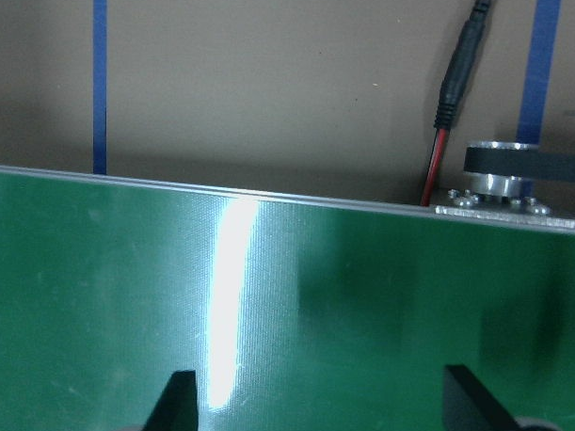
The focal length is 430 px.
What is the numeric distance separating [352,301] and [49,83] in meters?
0.241

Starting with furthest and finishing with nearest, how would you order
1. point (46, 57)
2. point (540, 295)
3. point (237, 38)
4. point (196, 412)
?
point (46, 57) > point (237, 38) > point (540, 295) > point (196, 412)

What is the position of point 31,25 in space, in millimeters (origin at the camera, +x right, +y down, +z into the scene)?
(-164, -122, 278)

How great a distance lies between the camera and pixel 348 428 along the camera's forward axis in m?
0.181

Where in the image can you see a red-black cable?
[453,96]

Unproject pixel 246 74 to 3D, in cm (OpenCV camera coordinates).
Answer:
(-2.3, -7.7, 23.9)

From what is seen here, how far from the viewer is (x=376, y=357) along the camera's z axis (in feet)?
0.567

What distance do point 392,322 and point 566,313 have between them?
59mm

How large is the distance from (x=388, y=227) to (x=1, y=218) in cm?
19.2

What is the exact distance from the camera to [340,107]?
22.6cm

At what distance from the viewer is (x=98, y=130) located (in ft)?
0.894

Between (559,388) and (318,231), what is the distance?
103 mm

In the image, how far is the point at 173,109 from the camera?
0.837 ft

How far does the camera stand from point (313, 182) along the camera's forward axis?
0.773ft

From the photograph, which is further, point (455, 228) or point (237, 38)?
point (237, 38)

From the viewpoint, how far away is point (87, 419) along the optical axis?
22.1 centimetres

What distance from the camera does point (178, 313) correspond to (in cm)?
19.8

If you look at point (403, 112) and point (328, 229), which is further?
point (403, 112)
